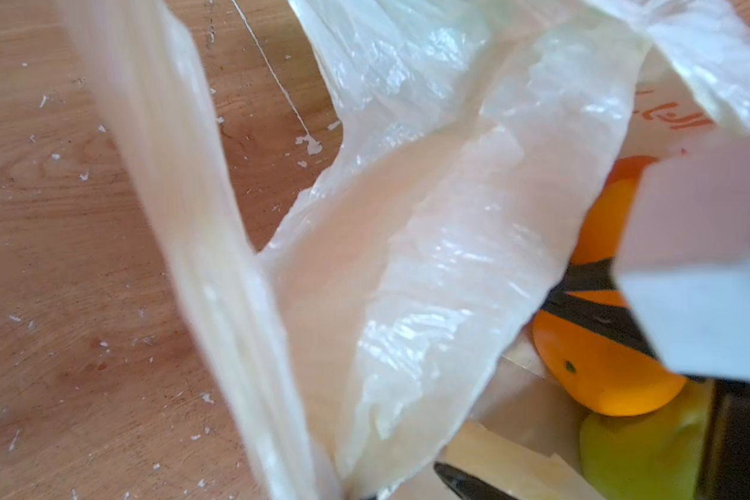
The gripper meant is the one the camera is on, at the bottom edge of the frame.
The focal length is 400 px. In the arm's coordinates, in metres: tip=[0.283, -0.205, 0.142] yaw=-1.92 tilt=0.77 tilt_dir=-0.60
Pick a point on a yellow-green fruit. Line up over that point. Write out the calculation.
Yellow-green fruit: at (643, 458)
Spot straight below the gripper: (282, 421)
Offset right in the picture: about 0.181 m
Offset up in the picture: about -0.017 m
Picture right, in the arm's axes = (cos(yaw), sin(yaw)) = (cos(-1.92), sin(-1.92)) = (-0.342, -0.940)
Picture up, in the arm's axes = (-sin(yaw), cos(yaw)) = (0.940, -0.342)
Move = offset right * picture right + offset up * picture up = 0.181 * (-0.342, -0.940) + (-0.017) * (0.940, -0.342) = (-0.078, -0.164) m
New position = tip + move = (0.283, -0.205) + (-0.078, -0.164) = (0.205, -0.369) m
Distance to move = sqrt((-0.078)^2 + (-0.164)^2) = 0.182 m
Lined up before the move (within 0.02 m)? 0.182 >= 0.02, so no
